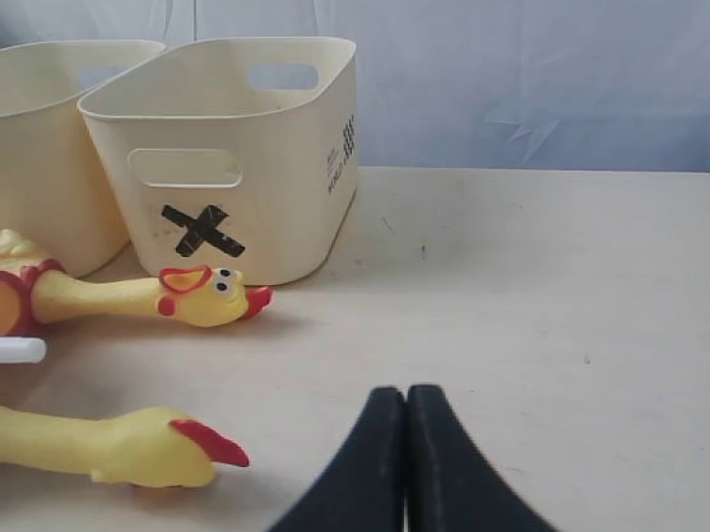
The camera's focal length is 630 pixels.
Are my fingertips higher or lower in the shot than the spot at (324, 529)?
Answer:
Higher
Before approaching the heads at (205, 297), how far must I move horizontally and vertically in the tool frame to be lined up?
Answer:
Left by 5.2 inches, down by 3.9 inches
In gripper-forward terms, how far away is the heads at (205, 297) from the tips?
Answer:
11.6 inches
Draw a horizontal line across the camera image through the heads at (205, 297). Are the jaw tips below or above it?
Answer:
Below
